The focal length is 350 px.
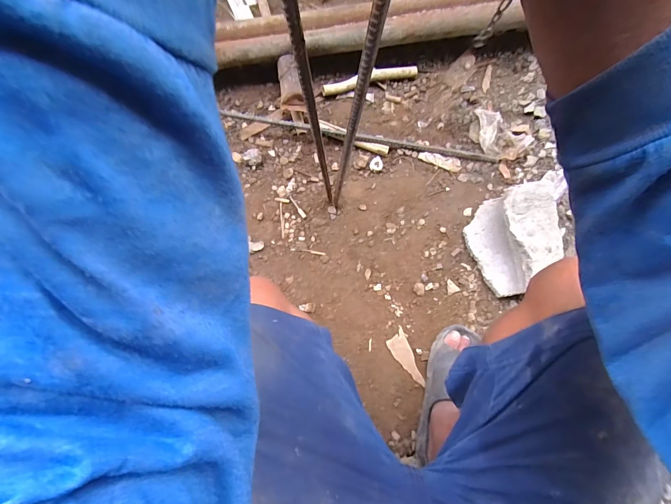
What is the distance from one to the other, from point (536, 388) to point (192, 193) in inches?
12.89

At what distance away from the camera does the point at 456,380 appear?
0.405 metres

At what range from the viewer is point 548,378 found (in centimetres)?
30.0

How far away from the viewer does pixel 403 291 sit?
723mm

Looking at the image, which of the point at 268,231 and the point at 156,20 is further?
the point at 268,231

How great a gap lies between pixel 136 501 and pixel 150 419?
0.077ft

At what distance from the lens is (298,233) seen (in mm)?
745

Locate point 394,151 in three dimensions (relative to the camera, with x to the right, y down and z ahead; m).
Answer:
(0.128, -0.218, 0.760)

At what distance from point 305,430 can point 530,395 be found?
22.1 centimetres

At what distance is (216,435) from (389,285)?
2.024 ft

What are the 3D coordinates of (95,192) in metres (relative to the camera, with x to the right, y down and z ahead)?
(-0.061, -0.015, 0.089)

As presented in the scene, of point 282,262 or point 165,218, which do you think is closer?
point 165,218

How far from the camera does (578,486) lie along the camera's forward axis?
0.948 feet

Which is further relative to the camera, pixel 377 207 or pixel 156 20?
pixel 377 207

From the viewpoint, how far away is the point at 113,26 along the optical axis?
76 millimetres

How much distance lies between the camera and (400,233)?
73.4cm

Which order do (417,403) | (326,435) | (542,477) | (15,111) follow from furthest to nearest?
(417,403), (326,435), (542,477), (15,111)

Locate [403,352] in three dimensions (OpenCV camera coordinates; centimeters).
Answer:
(13.5, 20.0, 69.8)

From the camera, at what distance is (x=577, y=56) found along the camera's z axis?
0.147 m

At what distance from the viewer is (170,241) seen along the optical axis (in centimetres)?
10.8

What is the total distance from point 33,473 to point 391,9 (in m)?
0.893

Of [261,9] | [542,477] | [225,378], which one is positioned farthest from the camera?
[261,9]

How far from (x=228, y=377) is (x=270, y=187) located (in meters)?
0.661
